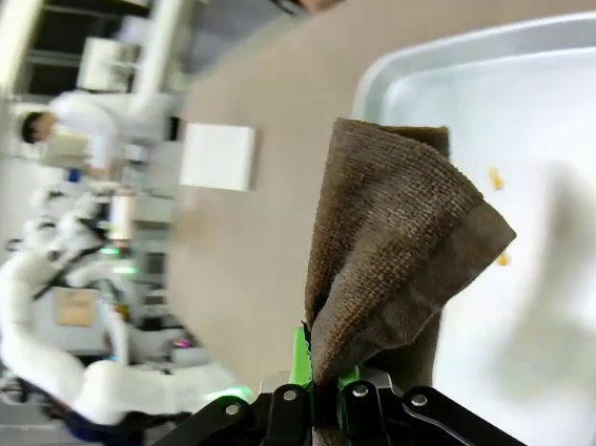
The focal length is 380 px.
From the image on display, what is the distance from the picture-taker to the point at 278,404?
9.3cm

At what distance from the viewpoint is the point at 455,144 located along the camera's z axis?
0.308 metres

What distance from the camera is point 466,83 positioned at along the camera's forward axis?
0.299 m

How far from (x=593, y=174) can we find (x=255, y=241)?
18.87 inches

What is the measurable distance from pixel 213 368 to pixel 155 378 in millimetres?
158

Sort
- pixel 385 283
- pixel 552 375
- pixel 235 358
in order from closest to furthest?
pixel 385 283, pixel 552 375, pixel 235 358

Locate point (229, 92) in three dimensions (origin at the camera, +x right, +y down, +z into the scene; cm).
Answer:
(-14.1, -26.7, 75.0)

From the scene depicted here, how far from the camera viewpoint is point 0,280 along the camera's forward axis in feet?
2.577

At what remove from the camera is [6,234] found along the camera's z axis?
4.149 metres

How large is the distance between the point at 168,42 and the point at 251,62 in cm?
121.7

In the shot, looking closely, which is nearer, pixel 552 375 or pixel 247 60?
pixel 552 375

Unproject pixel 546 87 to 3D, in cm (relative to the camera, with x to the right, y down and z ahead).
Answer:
(18.7, -10.5, 23.6)

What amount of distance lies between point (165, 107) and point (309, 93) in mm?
1510

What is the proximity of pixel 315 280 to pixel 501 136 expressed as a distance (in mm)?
229

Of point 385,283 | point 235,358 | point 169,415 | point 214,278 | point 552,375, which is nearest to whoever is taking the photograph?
point 385,283

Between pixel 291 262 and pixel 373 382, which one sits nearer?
pixel 373 382

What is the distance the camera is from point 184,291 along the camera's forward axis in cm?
89.4

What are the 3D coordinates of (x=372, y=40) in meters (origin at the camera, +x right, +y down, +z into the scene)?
(0.085, -0.213, 0.406)

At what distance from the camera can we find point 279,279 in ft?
1.752

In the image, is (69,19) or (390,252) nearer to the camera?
(390,252)

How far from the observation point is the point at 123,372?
78.7 centimetres

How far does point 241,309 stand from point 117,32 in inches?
222.09

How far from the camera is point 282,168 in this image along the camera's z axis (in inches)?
21.66
